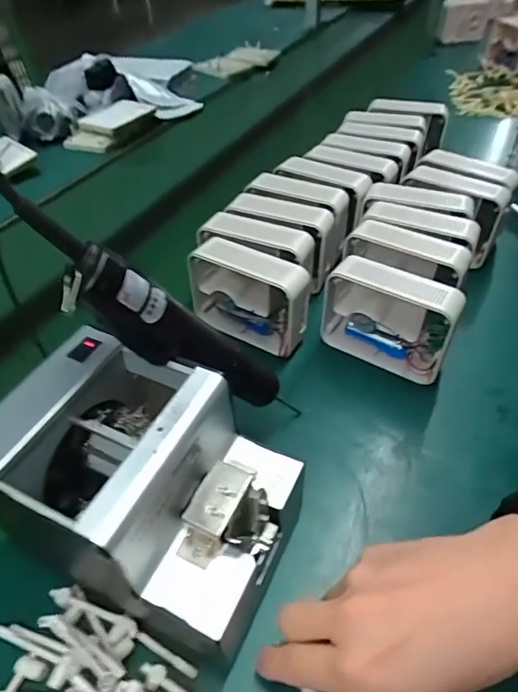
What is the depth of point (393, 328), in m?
0.453
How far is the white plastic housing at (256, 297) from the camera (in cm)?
50.6
